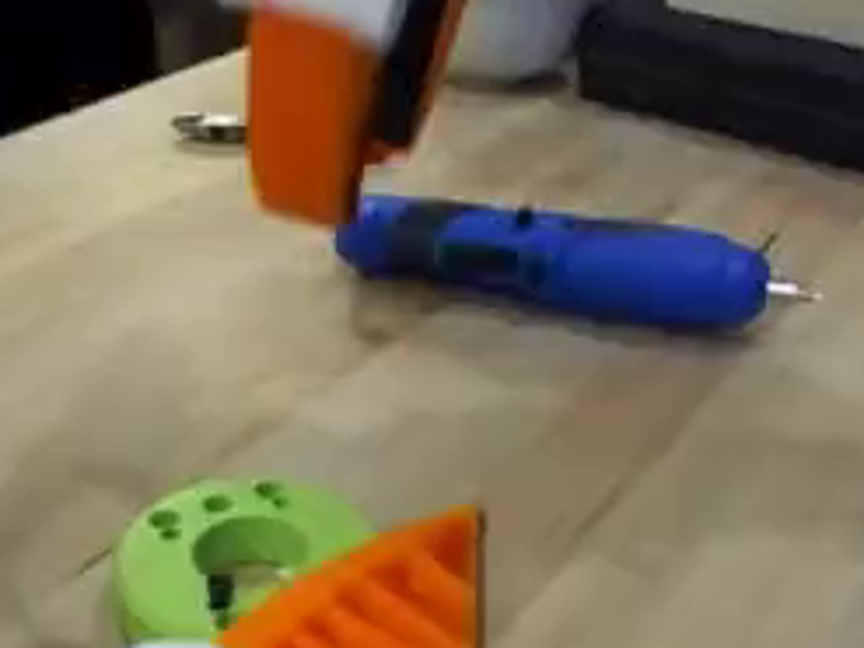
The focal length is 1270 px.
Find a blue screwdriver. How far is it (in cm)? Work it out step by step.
Location: (606, 267)
Opposite edges: (337, 235), (816, 295)
Size in pixels = √((816 − 337)² + (295 − 235)²) = 483 px
True size ≈ 23.7 cm
Depth = focal length × true size ÷ size in pixels = 1270 × 23.7 ÷ 483 = 62.3 cm
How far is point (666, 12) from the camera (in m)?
0.820
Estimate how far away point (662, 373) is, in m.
0.570
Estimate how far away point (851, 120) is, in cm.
76.2
